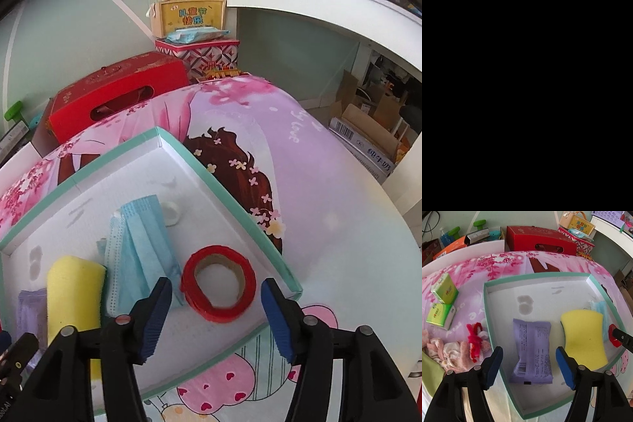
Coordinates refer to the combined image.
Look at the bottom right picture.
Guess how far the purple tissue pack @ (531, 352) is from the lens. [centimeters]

It's about 12.6 cm away.

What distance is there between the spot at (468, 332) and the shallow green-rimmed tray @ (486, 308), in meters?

Looks like 0.054 m.

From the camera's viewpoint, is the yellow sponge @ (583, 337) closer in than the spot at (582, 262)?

yes

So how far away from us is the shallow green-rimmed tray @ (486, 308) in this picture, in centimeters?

It's 15.6 cm away.

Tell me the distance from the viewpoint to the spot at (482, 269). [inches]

Approximately 9.0 in.

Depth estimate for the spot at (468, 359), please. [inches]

The depth is 4.5 in.

